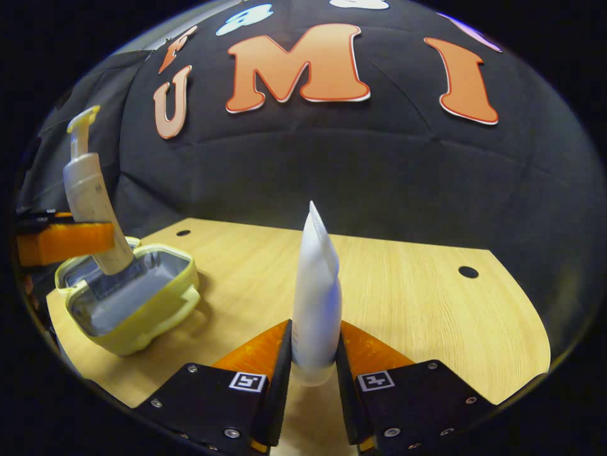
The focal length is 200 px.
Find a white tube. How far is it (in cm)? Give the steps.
Location: (317, 299)
Edge pixels: (295, 293), (341, 295)
Size in the image = sqrt((341 - 295)**2 + (295 - 293)**2) = 46 px
Actual size ~ 2.2 cm
Depth = focal length * actual size / size in the image = 200 * 2.2 / 46 = 9.6 cm
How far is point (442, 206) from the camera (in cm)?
41.7
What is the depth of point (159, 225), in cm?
71.9
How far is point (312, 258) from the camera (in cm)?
9.3
